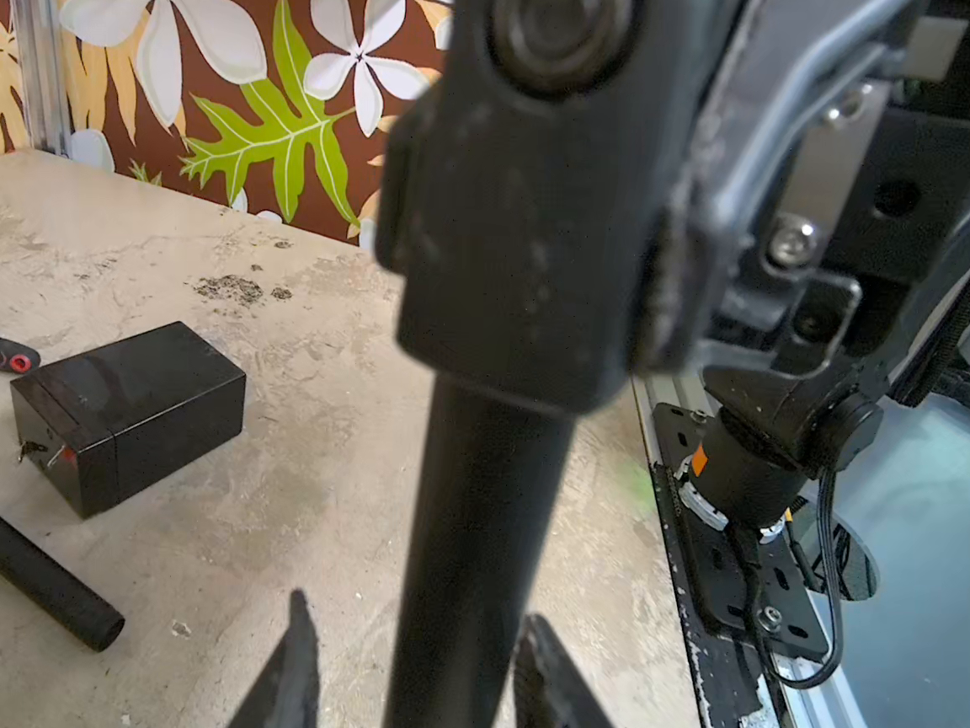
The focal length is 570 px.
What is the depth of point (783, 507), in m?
0.362
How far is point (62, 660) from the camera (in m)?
0.240
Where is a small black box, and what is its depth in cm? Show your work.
Location: (129, 409)
Edges: (100, 346), (165, 475)
Apparent size = √((165 - 100)² + (475 - 346)²) = 144 px
Actual size ≈ 8.0 cm
Distance = focal length × actual size / apparent size = 570 × 8.0 / 144 = 31.7 cm
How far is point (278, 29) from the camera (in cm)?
61.9
